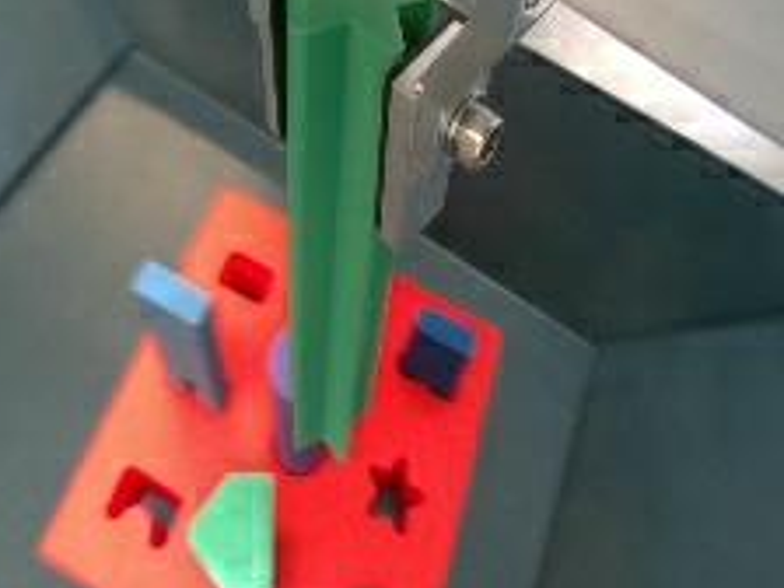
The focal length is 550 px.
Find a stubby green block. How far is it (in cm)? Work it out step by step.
Pixel: (232, 533)
Opposite edges: (190, 542), (274, 542)
Size in pixels = 274 - 190 = 84 px
Real size ≈ 3.7 cm
Depth = focal length * real size / size in pixels = 550 * 3.7 / 84 = 24.2 cm
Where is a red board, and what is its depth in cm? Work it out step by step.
Pixel: (330, 547)
Opposite edges: (119, 385), (448, 549)
Size in pixels = sqrt((448 - 119)^2 + (549 - 385)^2) = 368 px
Real size ≈ 22.9 cm
Depth = focal length * real size / size in pixels = 550 * 22.9 / 368 = 34.2 cm
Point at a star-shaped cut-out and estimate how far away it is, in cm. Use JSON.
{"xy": [393, 495], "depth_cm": 36.8}
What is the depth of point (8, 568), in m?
0.366
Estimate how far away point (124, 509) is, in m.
0.355
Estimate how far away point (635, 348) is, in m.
0.426
